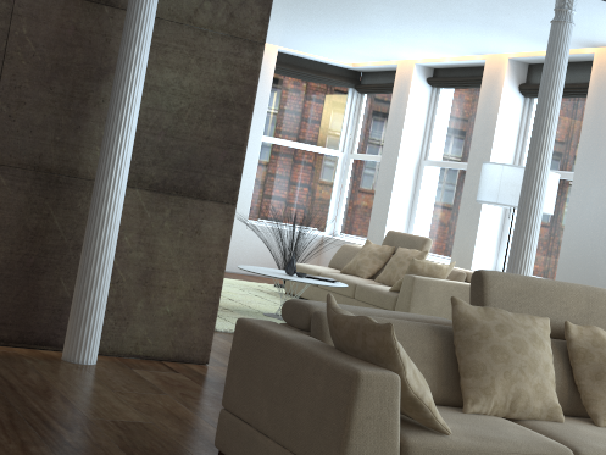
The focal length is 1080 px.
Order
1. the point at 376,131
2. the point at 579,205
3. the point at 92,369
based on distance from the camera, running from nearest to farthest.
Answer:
the point at 92,369 → the point at 579,205 → the point at 376,131

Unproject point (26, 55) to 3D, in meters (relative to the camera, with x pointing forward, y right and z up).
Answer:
(5.97, -1.54, 0.96)

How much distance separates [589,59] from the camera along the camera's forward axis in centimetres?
1083

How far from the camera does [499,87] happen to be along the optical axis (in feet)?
38.4

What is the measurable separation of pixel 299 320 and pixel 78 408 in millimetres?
1224

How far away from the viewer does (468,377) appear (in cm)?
432

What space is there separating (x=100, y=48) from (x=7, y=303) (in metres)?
1.54

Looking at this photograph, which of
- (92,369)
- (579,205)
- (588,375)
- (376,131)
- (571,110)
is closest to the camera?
(588,375)

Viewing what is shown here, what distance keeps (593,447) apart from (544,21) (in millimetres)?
5945

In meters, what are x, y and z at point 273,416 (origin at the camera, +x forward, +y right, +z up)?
(4.02, -0.11, -0.70)

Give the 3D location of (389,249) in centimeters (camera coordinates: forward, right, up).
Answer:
(1159, 93, -23)

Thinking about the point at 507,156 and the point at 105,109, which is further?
the point at 507,156

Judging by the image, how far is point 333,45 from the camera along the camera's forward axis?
42.6 ft

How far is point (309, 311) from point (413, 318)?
1.68ft

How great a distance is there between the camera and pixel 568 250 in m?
10.4

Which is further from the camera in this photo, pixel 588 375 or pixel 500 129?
pixel 500 129

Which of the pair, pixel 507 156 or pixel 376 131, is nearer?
pixel 507 156

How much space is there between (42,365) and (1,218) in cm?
87

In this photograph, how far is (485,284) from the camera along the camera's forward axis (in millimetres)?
4674

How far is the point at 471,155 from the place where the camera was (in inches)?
472

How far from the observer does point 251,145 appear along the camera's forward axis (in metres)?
14.1

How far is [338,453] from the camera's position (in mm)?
3590

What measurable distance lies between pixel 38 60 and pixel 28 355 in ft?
5.37
